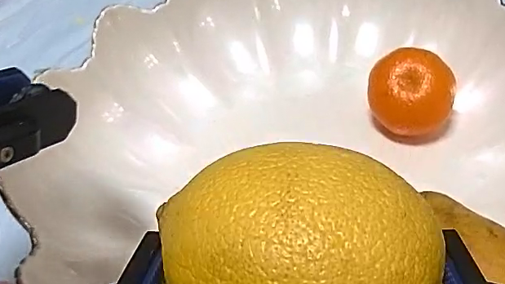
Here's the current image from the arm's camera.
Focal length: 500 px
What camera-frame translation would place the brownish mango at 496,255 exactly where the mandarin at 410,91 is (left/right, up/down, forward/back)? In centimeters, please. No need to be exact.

1 centimetre to the left / 6 centimetres up / 9 centimetres forward.

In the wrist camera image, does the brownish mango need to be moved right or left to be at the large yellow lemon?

Left.

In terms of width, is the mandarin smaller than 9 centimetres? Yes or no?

Yes.

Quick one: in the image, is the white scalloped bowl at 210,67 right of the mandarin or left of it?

Left.

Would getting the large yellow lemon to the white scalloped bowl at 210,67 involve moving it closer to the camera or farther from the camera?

Farther.

